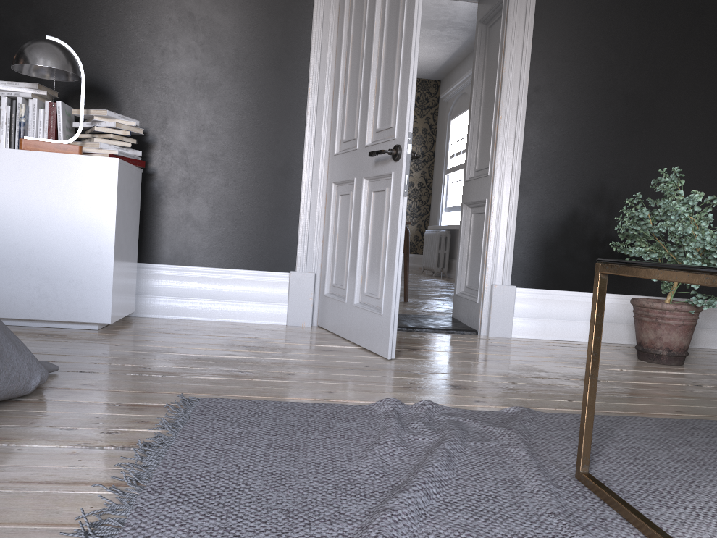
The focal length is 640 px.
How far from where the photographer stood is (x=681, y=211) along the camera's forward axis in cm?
340

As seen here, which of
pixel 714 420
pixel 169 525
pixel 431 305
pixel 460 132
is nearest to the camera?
pixel 169 525

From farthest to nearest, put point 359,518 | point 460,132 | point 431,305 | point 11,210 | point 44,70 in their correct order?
point 460,132 → point 431,305 → point 44,70 → point 11,210 → point 359,518

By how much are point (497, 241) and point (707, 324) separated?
1575mm

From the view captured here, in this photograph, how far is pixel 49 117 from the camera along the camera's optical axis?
3.45 m

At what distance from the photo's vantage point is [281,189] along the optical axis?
3.98 meters

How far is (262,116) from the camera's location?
3.94m

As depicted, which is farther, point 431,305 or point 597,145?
point 431,305

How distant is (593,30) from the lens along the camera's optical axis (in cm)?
416

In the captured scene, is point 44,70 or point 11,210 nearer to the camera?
point 11,210

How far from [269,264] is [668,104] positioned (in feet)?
9.22

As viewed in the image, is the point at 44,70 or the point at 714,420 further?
the point at 44,70

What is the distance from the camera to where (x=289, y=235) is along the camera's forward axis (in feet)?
13.1

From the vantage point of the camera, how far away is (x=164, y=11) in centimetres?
383

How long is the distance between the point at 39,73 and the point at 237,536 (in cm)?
305

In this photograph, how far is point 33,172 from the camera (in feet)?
10.4

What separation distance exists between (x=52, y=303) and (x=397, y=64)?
2.09m

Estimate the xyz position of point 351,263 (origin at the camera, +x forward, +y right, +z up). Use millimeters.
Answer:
(3553, -38, 28)

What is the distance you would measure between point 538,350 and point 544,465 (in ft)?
6.82

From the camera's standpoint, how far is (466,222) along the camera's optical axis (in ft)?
15.6

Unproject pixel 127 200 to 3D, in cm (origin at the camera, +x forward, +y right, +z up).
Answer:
(345, -124, 37)

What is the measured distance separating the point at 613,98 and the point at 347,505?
369 cm

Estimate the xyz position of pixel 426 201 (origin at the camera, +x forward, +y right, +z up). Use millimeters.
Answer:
(13298, 1414, 1390)
